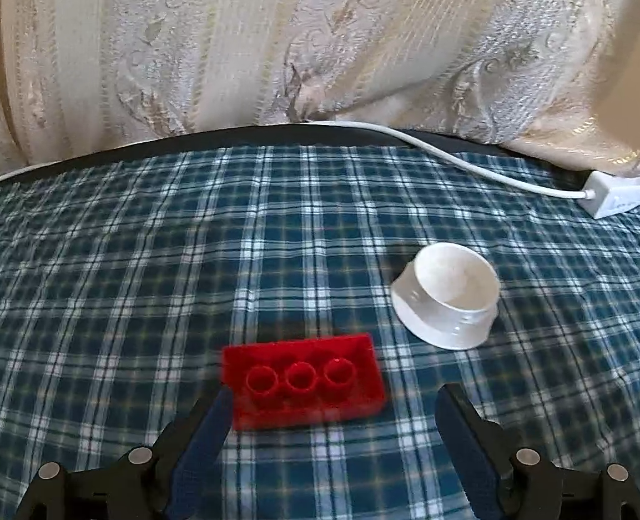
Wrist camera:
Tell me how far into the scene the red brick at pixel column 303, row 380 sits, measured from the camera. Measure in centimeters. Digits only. 13.2
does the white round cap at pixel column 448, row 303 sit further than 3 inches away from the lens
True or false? True.
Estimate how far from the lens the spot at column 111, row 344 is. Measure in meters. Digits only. 0.158
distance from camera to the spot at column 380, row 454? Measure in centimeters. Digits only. 12.8
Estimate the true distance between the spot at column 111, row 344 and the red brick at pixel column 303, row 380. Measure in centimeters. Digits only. 11.1
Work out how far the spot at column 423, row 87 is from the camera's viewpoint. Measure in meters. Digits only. 0.286
